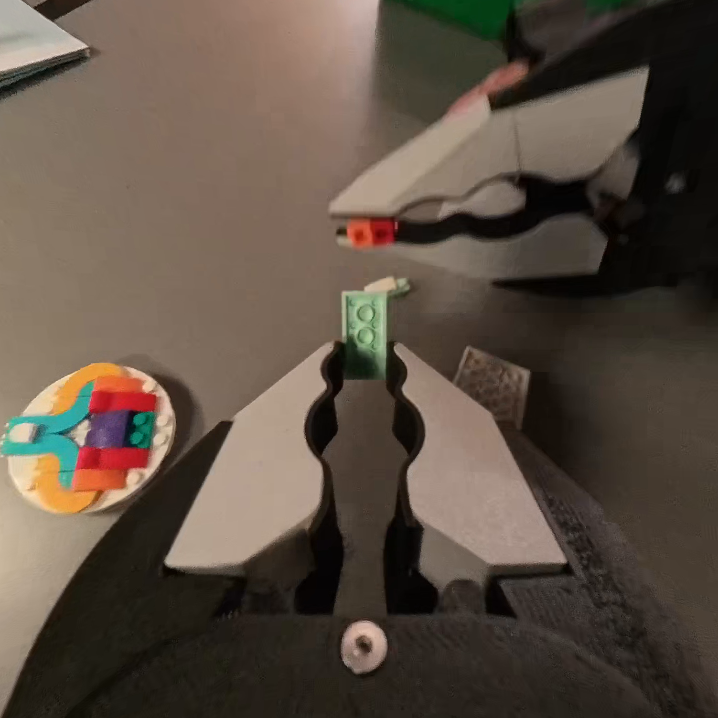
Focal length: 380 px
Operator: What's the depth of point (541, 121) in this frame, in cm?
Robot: 11.8
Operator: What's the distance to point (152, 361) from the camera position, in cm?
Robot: 19.1
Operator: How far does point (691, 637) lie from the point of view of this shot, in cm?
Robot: 14.2
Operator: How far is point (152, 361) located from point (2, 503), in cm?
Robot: 8.1
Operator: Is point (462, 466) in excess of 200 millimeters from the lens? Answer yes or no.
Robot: no
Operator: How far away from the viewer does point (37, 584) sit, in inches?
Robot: 5.7
